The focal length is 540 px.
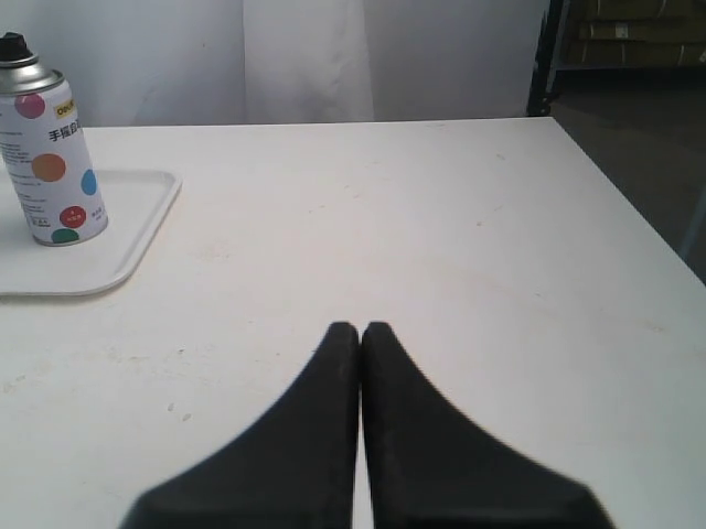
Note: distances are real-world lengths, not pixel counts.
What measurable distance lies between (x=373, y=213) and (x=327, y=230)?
51 mm

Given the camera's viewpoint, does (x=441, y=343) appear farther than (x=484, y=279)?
No

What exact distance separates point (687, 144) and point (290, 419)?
8.759 ft

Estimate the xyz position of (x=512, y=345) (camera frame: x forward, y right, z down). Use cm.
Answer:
(36.1, 10.6, 6.9)

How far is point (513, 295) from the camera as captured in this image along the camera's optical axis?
40.4 cm

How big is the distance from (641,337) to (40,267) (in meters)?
0.445

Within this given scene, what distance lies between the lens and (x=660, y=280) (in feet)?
1.373

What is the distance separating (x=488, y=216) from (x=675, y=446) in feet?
0.801

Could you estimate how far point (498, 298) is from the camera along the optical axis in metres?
0.401

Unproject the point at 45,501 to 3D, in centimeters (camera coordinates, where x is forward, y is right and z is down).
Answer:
(27.2, -15.2, 12.9)

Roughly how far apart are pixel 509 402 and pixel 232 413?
0.162 meters

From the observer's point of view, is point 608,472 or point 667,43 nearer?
point 608,472

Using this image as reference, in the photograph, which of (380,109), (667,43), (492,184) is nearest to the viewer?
(492,184)

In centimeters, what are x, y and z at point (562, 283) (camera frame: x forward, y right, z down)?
(41.5, 15.9, 3.2)

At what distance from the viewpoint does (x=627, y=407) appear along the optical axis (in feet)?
1.053

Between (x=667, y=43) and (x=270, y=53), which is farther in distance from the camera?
(x=667, y=43)

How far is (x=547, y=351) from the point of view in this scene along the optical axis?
35.8cm

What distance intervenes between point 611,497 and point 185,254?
0.338 metres

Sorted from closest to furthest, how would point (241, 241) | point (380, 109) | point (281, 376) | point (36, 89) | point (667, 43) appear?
point (281, 376) < point (36, 89) < point (241, 241) < point (380, 109) < point (667, 43)

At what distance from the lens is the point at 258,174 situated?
1.845 feet

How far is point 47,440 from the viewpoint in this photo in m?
0.301

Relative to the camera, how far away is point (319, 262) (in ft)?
1.433

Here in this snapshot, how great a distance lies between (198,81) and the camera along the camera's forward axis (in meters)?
0.764
